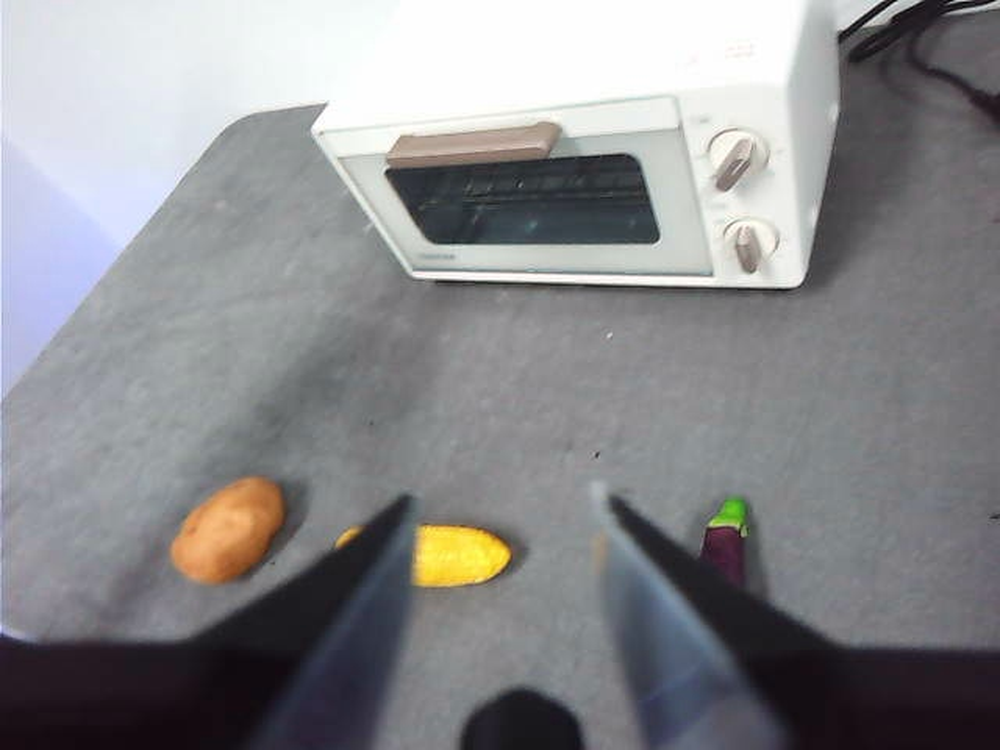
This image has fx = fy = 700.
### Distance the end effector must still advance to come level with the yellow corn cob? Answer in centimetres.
28.4 cm

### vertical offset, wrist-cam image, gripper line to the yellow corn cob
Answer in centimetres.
Down 21.5 cm

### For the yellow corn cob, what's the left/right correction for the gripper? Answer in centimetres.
Left 3.9 cm

